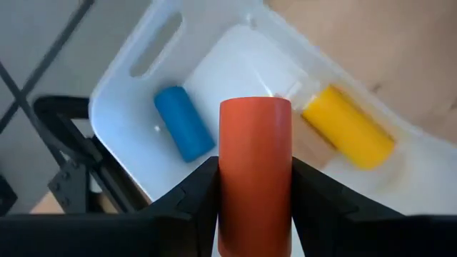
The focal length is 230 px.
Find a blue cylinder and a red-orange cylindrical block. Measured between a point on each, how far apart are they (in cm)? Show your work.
Blue cylinder: at (184, 123), depth ~ 19.7 cm
Red-orange cylindrical block: at (255, 171), depth ~ 8.0 cm
Gap across the image ~ 5.2 cm
Depth gap = 19.7 - 8.0 = 11.7 cm
Total distance = sqrt(gap across the image**2 + depth gap**2) = sqrt(5.2**2 + 11.7**2) = 12.8 cm
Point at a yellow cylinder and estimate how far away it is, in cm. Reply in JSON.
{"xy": [348, 126], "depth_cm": 15.9}
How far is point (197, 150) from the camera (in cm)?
19.7
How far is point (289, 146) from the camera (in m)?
0.087
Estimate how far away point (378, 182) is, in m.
0.180
